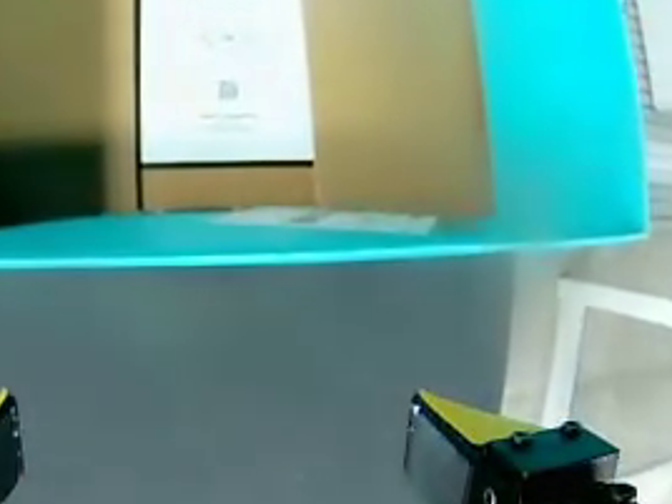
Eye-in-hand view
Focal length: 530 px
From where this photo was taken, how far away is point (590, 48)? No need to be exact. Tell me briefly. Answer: The distance from the camera to point (590, 48) is 261 mm.
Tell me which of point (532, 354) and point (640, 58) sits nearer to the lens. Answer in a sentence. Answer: Of point (532, 354) and point (640, 58), the one in front from the camera's view is point (532, 354).
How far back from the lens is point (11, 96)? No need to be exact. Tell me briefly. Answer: Measured from the camera, point (11, 96) is 296 mm away.
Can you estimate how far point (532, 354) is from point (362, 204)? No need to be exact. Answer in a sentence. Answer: Point (532, 354) lies at a distance from point (362, 204) of about 372 mm.
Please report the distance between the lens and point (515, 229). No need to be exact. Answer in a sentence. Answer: The estimated depth of point (515, 229) from the camera is 359 mm.
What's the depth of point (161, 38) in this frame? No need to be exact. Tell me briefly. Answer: The camera depth at point (161, 38) is 320 mm.
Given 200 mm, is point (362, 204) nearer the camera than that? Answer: Nope
